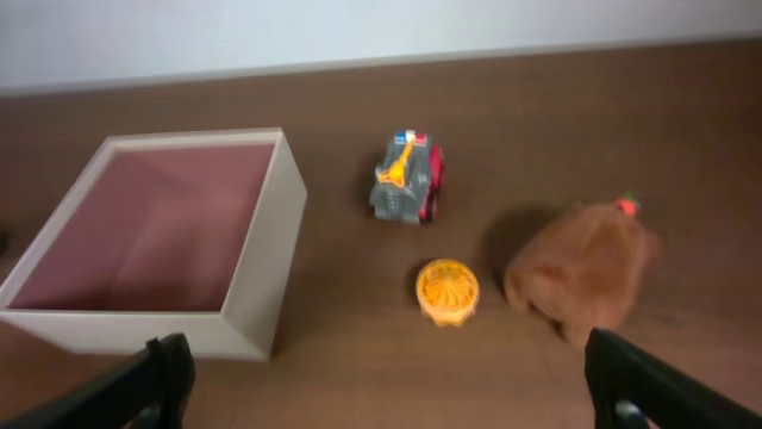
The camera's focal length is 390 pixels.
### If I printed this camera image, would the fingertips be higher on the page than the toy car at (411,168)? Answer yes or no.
No.

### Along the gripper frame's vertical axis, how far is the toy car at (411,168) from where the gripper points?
It's 40 mm down.

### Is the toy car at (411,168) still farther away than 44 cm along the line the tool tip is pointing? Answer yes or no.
no

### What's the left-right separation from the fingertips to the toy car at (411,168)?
29 mm right, more or less.

